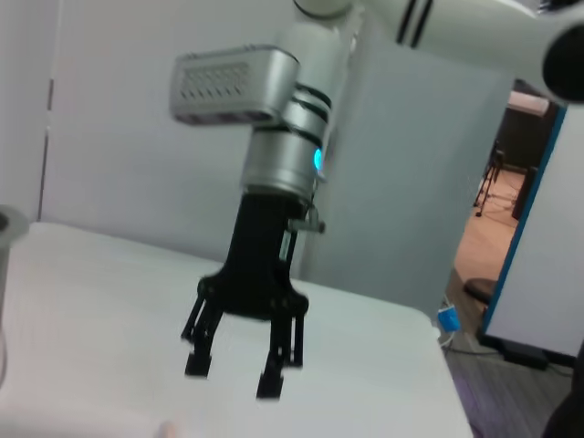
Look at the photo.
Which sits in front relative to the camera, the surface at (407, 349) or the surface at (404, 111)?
surface at (407, 349)
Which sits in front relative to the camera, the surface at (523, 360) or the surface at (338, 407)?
surface at (338, 407)
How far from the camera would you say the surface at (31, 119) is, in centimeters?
76.0
